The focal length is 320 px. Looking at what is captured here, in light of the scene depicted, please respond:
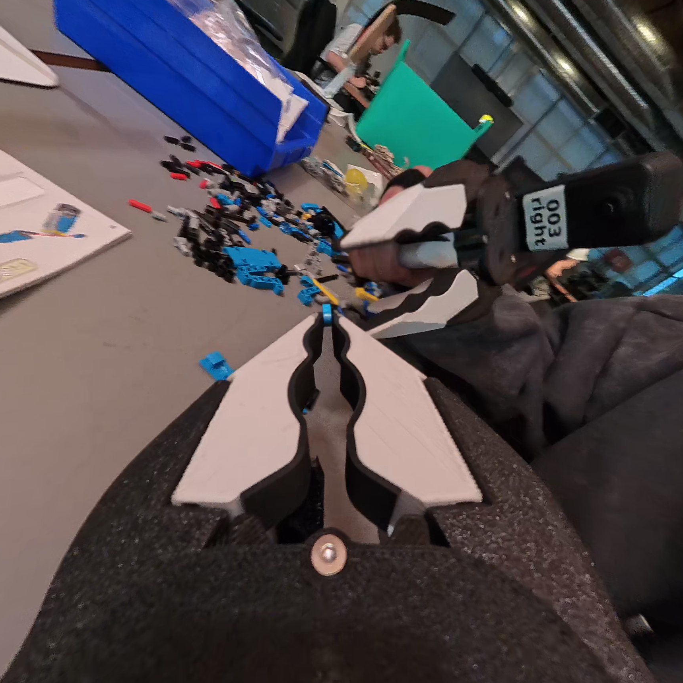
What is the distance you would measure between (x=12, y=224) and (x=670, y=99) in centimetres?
600.2

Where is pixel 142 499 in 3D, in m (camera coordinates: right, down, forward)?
(-0.040, 0.031, 0.062)

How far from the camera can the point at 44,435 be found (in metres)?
0.138

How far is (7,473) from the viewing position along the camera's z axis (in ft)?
0.405

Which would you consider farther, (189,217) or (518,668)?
(189,217)

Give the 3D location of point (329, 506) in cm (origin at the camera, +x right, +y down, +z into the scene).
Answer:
(-0.8, 10.5, 20.1)

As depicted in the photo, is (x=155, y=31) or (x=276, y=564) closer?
(x=276, y=564)

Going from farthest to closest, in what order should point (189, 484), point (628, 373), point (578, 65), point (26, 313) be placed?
1. point (578, 65)
2. point (628, 373)
3. point (26, 313)
4. point (189, 484)

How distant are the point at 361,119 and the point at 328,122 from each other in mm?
229

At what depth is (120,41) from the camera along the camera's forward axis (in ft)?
1.186

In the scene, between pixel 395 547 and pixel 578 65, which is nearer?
pixel 395 547

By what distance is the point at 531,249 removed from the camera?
236 mm

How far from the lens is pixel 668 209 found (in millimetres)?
171

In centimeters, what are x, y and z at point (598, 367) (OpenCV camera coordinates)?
(27.7, 2.9, 35.4)

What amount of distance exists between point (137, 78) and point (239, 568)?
532 millimetres

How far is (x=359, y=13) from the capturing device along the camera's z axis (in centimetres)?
506.7

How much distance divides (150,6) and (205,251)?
29.1 cm

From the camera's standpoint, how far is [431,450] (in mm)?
74

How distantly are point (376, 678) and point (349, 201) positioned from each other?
0.684 metres

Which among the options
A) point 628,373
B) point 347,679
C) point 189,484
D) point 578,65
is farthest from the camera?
point 578,65

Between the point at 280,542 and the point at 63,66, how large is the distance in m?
0.495

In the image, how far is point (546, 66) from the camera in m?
5.050

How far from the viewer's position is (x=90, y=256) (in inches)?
8.24
